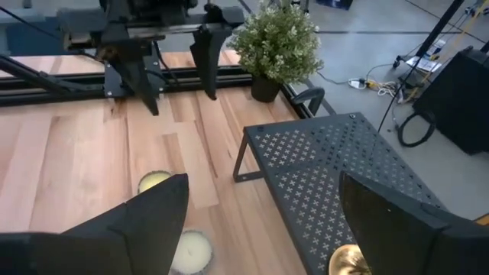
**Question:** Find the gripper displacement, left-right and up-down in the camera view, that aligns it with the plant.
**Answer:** Right 2.2 inches and up 2.4 inches.

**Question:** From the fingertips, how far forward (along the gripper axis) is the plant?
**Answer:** ~16.7 inches.

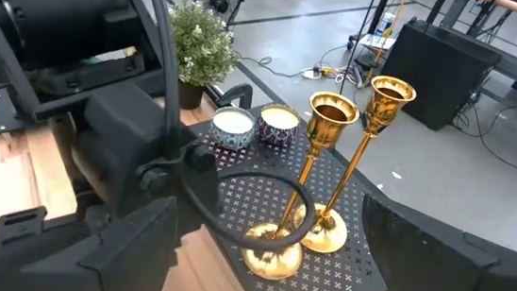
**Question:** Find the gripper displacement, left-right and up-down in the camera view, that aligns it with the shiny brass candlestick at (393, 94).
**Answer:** Right 4.1 inches and up 0.6 inches.

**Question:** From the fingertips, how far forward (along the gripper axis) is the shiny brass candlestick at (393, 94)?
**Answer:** ~5.4 inches.

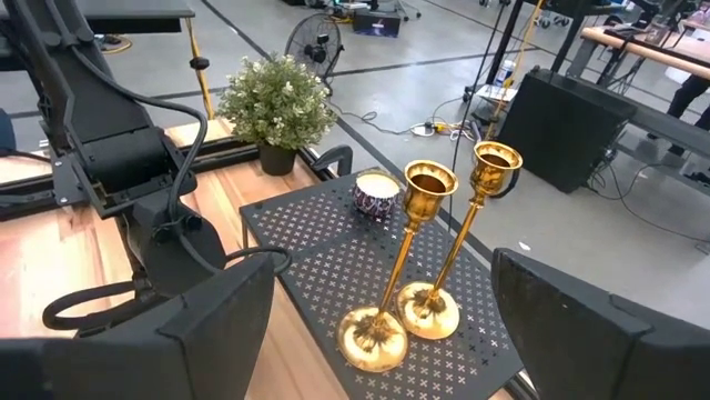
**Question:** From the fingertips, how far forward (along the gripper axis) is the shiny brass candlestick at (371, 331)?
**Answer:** ~6.7 inches.

